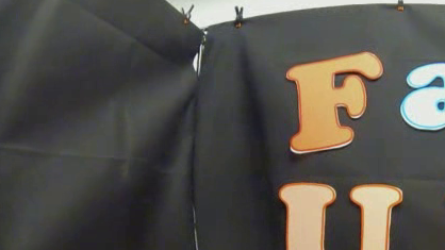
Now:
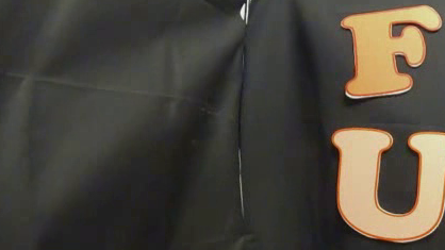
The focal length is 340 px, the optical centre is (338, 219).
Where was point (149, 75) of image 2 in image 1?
[103, 135]
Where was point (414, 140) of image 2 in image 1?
[356, 194]
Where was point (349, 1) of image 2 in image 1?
[295, 50]
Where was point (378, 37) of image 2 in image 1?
[321, 89]
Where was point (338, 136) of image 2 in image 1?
[284, 191]
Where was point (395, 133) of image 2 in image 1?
[338, 187]
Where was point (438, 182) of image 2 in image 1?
[380, 233]
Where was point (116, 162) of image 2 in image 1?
[76, 222]
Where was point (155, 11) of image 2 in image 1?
[108, 70]
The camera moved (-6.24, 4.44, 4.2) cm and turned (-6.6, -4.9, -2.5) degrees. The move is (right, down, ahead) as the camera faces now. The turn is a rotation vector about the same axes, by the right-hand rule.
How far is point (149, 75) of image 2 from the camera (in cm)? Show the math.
Match in image 1: (103, 135)
Lens distortion: too large to triangulate
Estimated depth ≈ 60.1 cm
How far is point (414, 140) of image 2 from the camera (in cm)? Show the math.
Match in image 1: (356, 194)
Lens distortion: too large to triangulate
Estimated depth ≈ 77.9 cm
